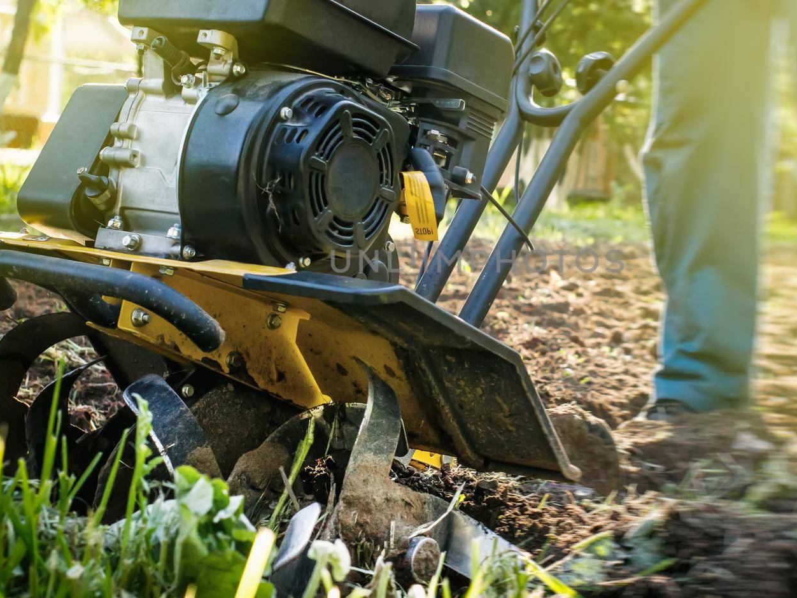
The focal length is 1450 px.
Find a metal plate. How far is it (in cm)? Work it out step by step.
Pixel: (424, 373)
Opposite edges: (247, 275), (577, 470)
Size in pixels = √((577 - 247)² + (470 - 275)²) = 383 px
True size ≈ 29.9 cm
Distance = focal length × true size / size in pixels = 1450 × 29.9 / 383 = 113.2 cm
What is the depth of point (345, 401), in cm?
121.5
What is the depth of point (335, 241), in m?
1.143
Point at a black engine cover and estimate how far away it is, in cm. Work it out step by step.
Pixel: (291, 170)
Opposite edges: (179, 185), (403, 158)
Size in pixels = √((403 - 179)² + (185 - 158)²) = 226 px
True size ≈ 17.4 cm
Distance = focal length × true size / size in pixels = 1450 × 17.4 / 226 = 111.6 cm
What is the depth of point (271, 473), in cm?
114.0
